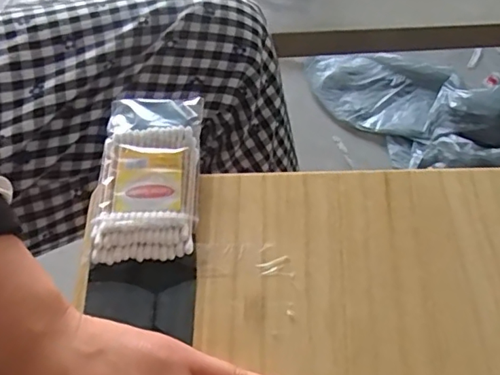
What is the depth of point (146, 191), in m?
0.33
